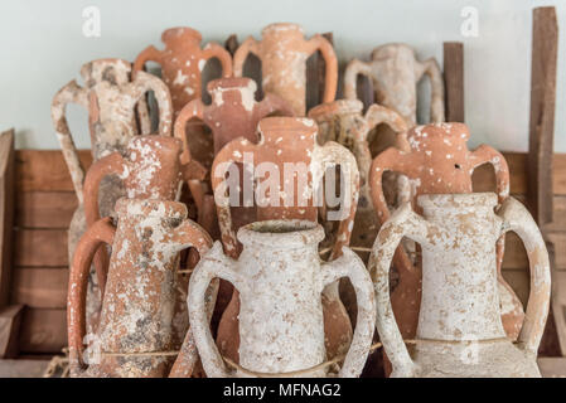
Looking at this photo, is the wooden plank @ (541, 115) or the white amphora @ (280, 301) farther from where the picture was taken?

wooden plank

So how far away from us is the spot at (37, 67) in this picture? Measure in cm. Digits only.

141.7

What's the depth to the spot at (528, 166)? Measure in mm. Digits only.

1392

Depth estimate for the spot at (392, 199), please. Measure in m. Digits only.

1.308

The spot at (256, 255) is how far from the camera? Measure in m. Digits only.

0.943

